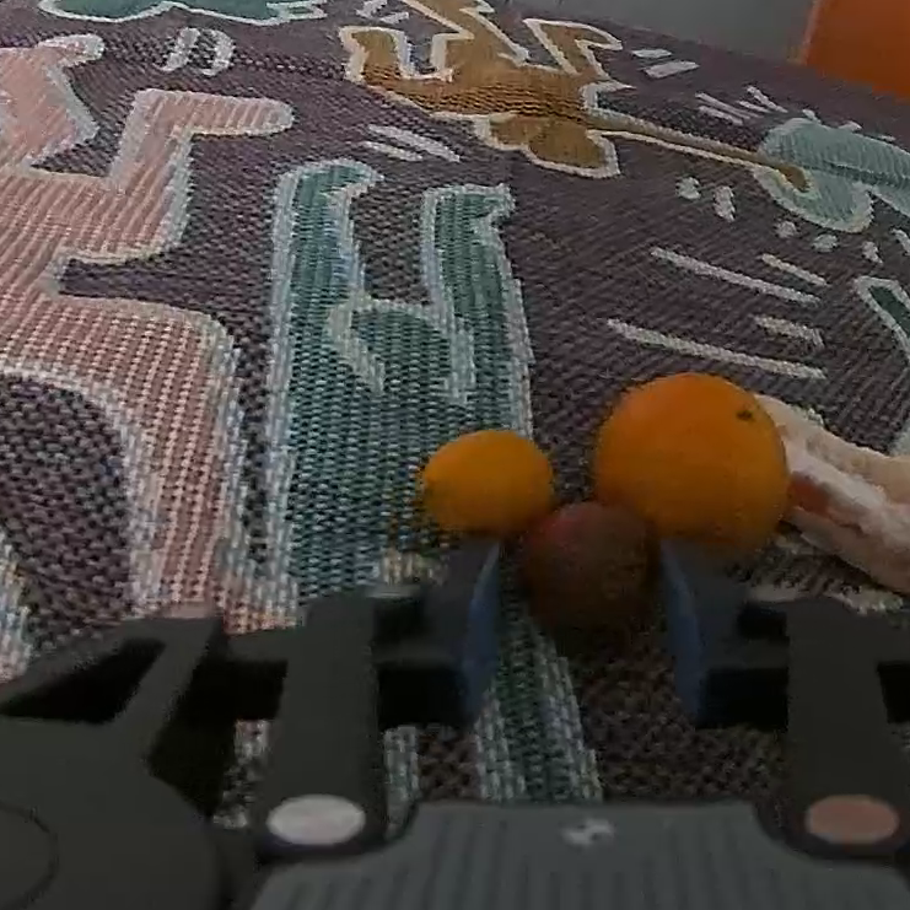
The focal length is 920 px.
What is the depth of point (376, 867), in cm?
5.4
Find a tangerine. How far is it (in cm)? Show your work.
Position in the image: (488, 484)
Opposite edges: (419, 484), (554, 484)
Size in the image = 554 - 419 = 135 px
Physical size ≈ 2.5 cm
Distance from the camera = focal length × physical size / size in the image = 920 × 2.5 / 135 = 17.0 cm
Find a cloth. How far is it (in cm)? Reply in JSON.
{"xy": [107, 254], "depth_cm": 20.9}
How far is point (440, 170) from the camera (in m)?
0.28
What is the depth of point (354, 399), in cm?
19.4
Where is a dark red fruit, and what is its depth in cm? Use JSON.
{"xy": [588, 564], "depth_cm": 14.9}
